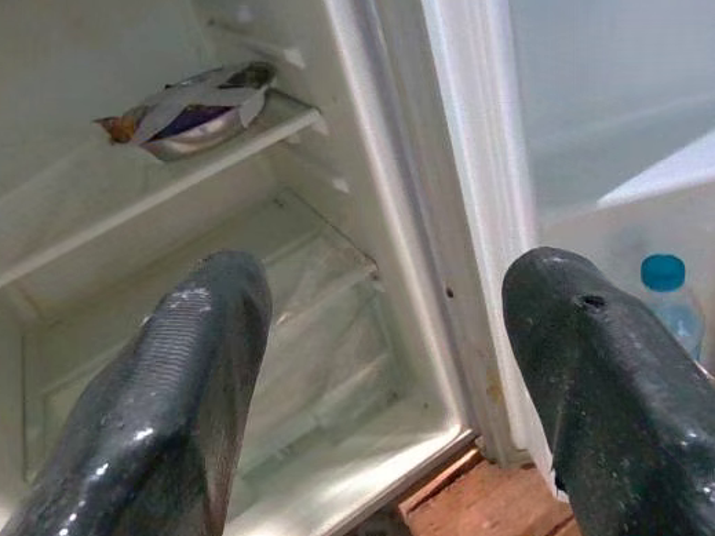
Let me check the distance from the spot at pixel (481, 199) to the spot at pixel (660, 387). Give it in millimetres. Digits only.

284

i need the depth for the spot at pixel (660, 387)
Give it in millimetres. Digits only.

62

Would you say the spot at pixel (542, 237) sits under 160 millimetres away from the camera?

no

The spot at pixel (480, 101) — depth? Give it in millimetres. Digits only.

290

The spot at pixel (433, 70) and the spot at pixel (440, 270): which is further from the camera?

spot at pixel (440, 270)

